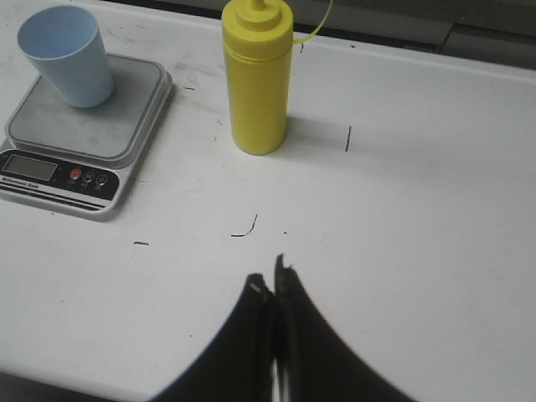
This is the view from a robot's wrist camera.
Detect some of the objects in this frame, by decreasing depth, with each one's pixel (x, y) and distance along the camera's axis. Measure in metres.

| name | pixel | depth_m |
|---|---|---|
| silver digital scale | [55, 155] | 0.441 |
| light blue cup | [64, 44] | 0.429 |
| yellow squeeze bottle | [258, 34] | 0.334 |

